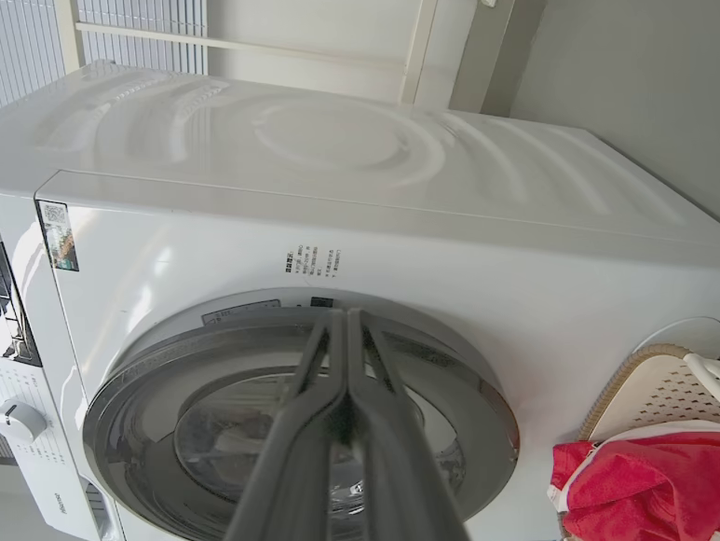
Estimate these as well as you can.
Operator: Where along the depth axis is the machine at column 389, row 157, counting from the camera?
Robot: Approx. 0.556 m.
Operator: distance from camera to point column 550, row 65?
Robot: Approx. 0.958 m.
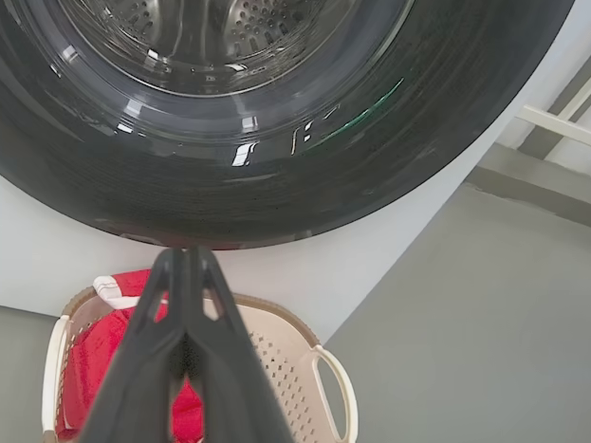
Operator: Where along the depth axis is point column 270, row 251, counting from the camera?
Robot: Approx. 0.527 m.
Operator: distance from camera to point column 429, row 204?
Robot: Approx. 0.494 m.
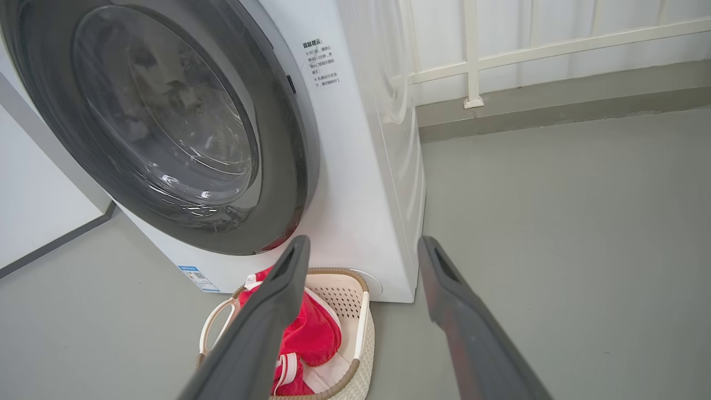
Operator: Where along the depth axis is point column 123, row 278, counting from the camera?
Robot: Approx. 1.021 m.
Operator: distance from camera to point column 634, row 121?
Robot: Approx. 0.825 m.
